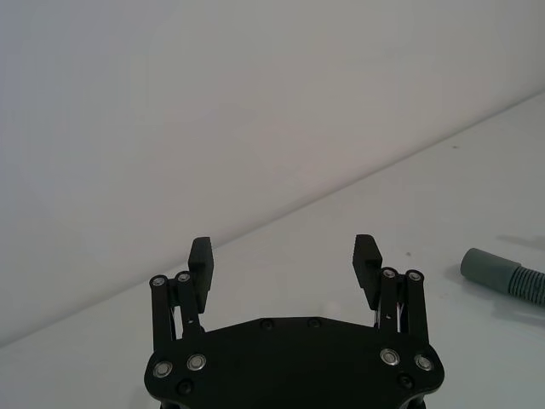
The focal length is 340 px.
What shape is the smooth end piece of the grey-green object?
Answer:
Roughly cylindrical
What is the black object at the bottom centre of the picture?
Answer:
It is a two-fingered robot gripper.
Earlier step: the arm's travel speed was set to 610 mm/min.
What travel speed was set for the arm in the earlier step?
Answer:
610 mm/min
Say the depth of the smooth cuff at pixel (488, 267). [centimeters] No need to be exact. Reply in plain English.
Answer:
It's roughly 28 centimetres from the lens.
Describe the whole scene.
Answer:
A black two-fingered gripper is open over a plain, pale surface that meets a pale wall along a slanted line. At the right edge, part of a grey-green hose-like object with a smooth end and a ridged section is in view. There is little else around apart from soft shadows and a few small marks.
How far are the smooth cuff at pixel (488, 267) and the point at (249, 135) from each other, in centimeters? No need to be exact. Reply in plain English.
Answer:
My estimate is 27 centimetres.
